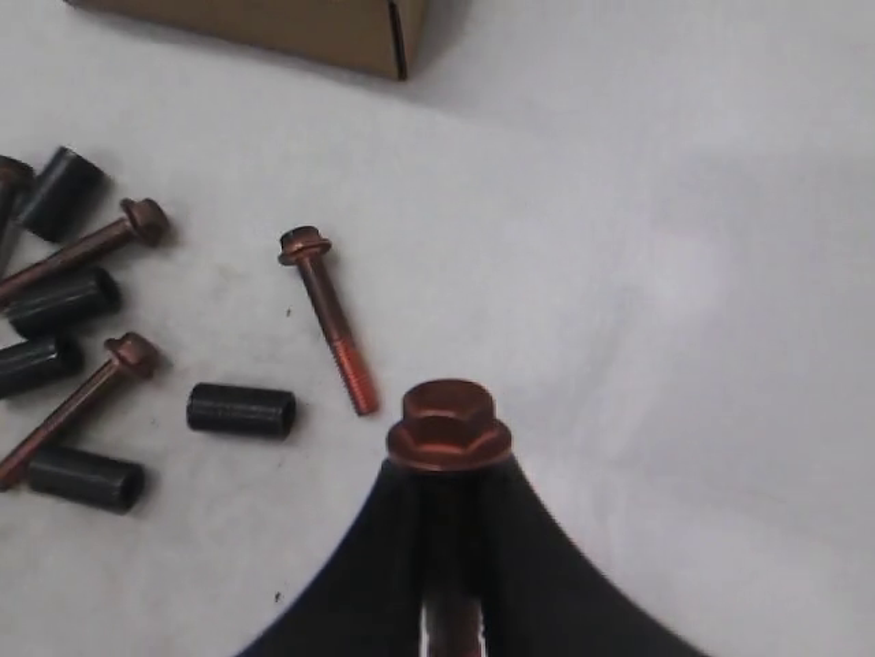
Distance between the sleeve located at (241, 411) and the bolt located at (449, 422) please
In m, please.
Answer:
Just about 0.144 m.
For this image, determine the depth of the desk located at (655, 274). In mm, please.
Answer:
Somewhere near 246 mm.
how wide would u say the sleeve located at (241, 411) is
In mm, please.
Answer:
16 mm or so.
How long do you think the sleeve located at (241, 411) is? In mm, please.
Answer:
That's around 36 mm.
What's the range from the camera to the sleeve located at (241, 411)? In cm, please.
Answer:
Approximately 22.5 cm.
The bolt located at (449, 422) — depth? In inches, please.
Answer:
The camera is 3.9 in from the bolt located at (449, 422).
